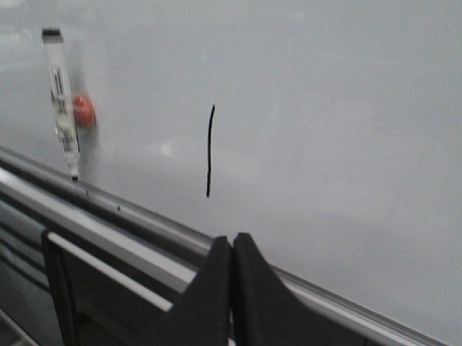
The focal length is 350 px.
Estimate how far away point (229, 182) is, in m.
0.252
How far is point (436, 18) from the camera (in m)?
0.154
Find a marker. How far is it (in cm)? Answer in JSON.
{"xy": [53, 45], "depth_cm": 27.5}
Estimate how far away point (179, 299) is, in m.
0.077
